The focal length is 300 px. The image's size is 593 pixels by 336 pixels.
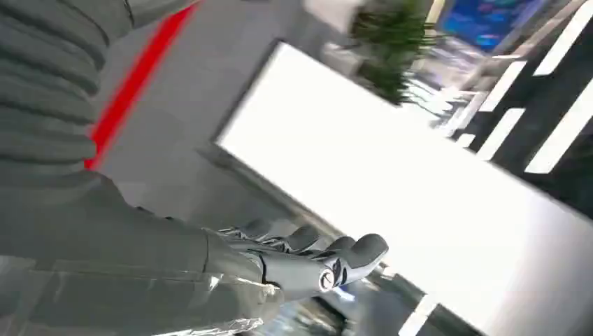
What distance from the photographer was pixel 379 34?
2.524 metres

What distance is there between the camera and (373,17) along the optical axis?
2.493 meters

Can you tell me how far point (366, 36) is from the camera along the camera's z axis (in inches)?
101.24
